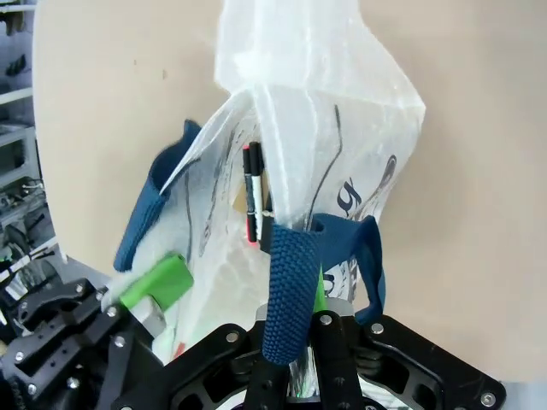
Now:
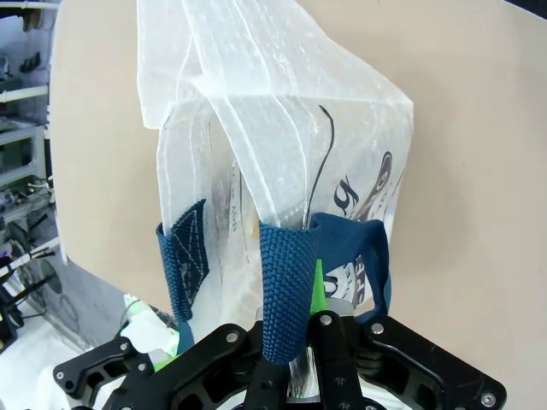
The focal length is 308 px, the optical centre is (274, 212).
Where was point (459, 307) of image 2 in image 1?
[451, 275]
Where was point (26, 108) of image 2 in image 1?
[16, 110]
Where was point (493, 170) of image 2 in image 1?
[475, 132]
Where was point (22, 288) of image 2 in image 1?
[25, 290]
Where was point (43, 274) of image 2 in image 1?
[44, 275]
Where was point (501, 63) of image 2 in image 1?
[475, 23]
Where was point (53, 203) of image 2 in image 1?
[49, 203]
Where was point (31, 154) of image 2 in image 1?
[23, 156]
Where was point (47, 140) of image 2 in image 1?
[36, 139]
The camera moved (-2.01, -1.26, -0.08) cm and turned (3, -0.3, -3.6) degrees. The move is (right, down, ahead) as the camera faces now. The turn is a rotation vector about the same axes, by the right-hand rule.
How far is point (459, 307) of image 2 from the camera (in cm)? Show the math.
Match in image 1: (451, 275)
Lens distortion: too large to triangulate
Estimated depth ≈ 35.7 cm
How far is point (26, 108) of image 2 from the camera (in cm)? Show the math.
Match in image 1: (16, 110)
Lens distortion: too large to triangulate
Estimated depth ≈ 165.7 cm
